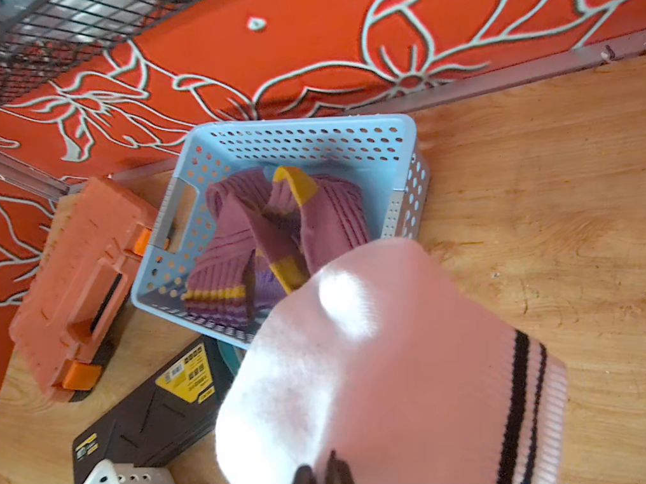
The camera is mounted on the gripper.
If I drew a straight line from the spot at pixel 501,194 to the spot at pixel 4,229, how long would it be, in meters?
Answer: 0.858
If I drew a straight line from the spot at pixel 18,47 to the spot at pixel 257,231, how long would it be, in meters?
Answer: 0.211
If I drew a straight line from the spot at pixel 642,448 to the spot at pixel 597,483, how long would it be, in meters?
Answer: 0.036
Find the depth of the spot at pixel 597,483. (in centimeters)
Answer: 28.6
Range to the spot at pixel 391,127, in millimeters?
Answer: 373
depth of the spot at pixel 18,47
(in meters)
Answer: 0.241
